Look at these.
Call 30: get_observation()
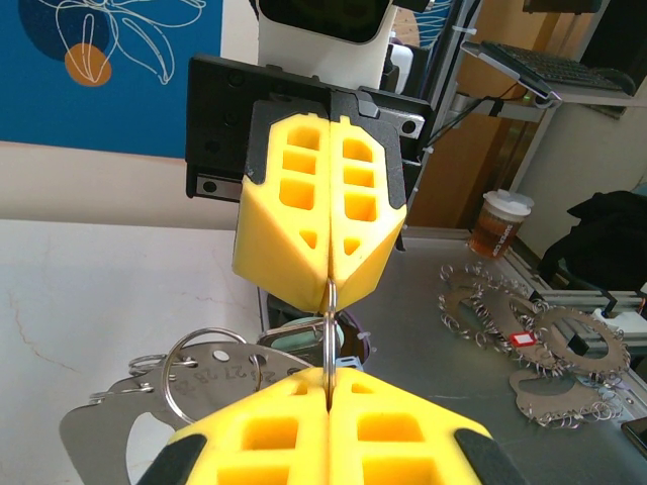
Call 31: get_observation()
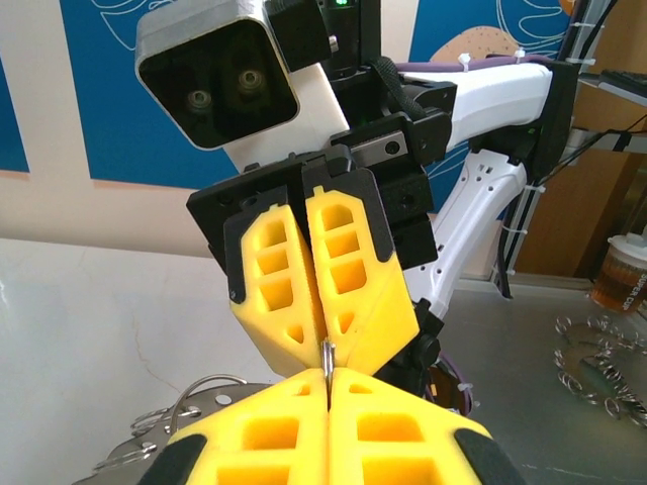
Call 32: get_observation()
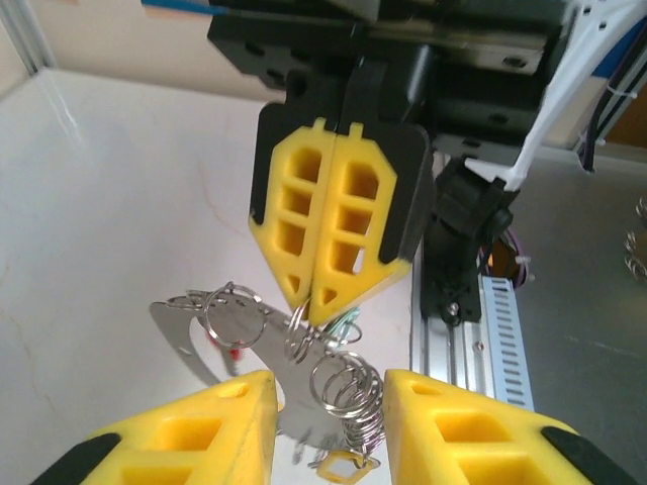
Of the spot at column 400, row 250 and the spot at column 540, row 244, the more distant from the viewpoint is the spot at column 540, row 244.
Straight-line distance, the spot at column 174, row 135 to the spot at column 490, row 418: 26.3 in.
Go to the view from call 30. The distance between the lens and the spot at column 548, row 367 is 23.5 in.
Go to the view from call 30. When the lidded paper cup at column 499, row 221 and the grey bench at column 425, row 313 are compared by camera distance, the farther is the lidded paper cup.
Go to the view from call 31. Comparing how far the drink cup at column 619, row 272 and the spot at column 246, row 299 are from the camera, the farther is the drink cup at column 619, row 272.
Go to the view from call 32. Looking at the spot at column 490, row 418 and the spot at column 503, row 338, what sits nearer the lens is the spot at column 490, row 418.
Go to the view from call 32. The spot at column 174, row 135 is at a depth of 25.4 in.
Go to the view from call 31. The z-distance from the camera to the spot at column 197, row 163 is 27.8 in.
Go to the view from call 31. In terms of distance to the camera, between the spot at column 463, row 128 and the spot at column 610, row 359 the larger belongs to the spot at column 610, row 359.
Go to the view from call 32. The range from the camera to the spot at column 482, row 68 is 4.4 in.
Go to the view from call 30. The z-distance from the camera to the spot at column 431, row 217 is 43.5 in.
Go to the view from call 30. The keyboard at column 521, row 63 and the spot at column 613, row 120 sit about 76.1 in from each other.
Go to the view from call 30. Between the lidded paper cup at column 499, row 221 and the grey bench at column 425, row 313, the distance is 11.4 in.
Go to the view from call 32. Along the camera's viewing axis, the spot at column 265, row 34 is 4.6 in out.
